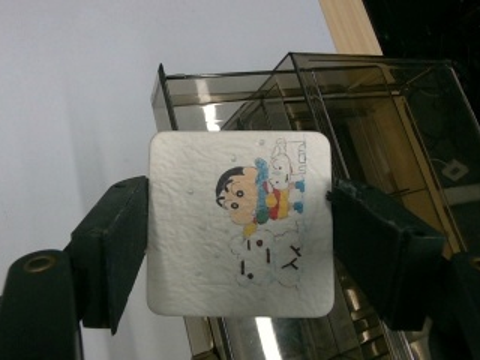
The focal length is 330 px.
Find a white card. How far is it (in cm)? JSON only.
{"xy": [240, 224], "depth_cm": 9.4}
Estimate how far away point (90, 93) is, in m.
0.23
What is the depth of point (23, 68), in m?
0.22
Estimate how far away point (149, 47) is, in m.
0.26
